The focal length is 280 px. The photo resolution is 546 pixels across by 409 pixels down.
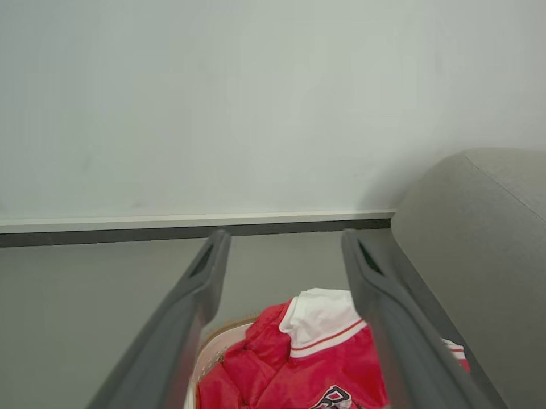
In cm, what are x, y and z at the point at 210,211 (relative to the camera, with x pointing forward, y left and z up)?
(63.6, 14.2, -1.5)

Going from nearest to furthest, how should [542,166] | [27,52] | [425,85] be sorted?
[27,52] → [542,166] → [425,85]

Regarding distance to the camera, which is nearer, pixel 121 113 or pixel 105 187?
pixel 121 113

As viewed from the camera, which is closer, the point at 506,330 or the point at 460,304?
the point at 506,330

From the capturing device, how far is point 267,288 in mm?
595

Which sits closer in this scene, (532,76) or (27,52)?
(27,52)

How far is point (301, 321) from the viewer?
383mm

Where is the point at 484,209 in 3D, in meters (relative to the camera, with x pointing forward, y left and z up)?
(0.441, -0.348, -0.009)

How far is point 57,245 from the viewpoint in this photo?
1.910 ft

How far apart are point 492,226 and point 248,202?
18.29 inches

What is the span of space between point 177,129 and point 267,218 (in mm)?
292

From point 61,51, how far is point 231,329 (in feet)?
1.486

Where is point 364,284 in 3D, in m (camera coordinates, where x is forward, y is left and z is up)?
(0.079, -0.027, -0.023)

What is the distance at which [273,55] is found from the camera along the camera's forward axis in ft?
1.501

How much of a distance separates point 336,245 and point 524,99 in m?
0.566

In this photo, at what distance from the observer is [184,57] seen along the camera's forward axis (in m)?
0.429

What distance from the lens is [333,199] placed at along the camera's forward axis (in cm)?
70.8

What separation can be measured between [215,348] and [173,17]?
0.463m

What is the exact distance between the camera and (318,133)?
57.2 cm

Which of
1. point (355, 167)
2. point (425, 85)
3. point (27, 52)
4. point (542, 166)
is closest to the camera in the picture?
point (27, 52)

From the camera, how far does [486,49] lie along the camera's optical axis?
0.530 m

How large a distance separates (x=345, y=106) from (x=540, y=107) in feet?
1.769

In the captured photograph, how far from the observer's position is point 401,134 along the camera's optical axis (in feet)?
2.038
